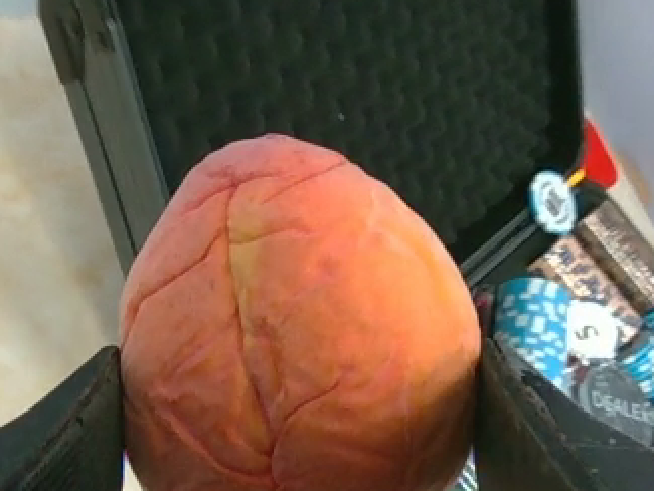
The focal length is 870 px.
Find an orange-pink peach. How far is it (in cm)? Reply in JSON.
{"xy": [302, 337], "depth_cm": 12.3}
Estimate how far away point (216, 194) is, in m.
0.138
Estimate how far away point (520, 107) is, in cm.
50.9
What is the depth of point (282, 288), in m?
0.126
